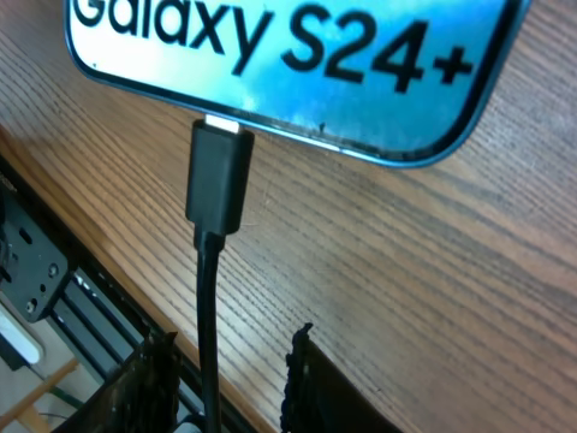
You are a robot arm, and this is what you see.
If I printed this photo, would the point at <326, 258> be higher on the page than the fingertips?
Yes.
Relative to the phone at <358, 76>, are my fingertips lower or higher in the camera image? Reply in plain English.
In the camera image, the fingertips appear lower than the phone at <358, 76>.
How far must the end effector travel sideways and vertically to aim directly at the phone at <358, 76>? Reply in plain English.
You point straight at the phone at <358, 76> after moving 1.7 cm right and 6.6 cm up.
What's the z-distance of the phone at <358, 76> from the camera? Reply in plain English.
The distance between the lens and the phone at <358, 76> is 5.3 cm.
